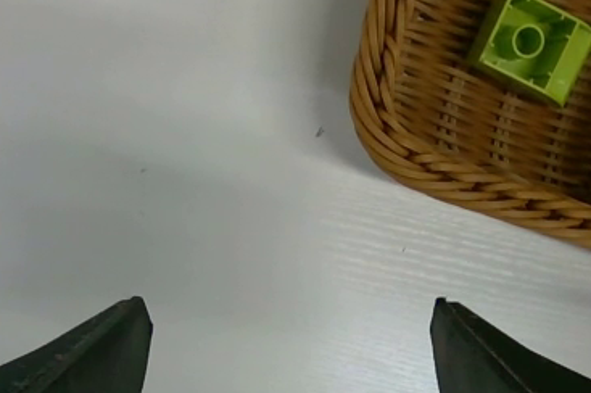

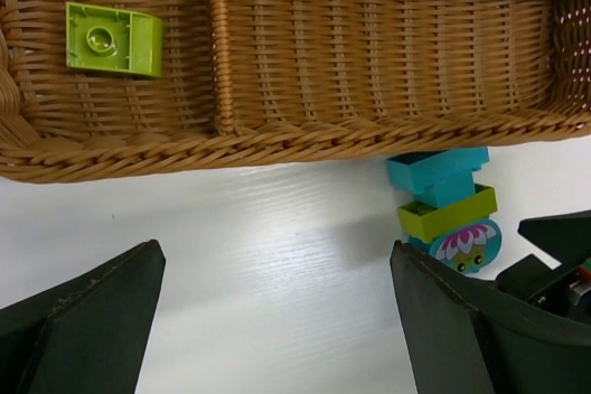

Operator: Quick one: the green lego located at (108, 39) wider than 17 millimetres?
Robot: Yes.
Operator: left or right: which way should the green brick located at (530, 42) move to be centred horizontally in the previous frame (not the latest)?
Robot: Left.
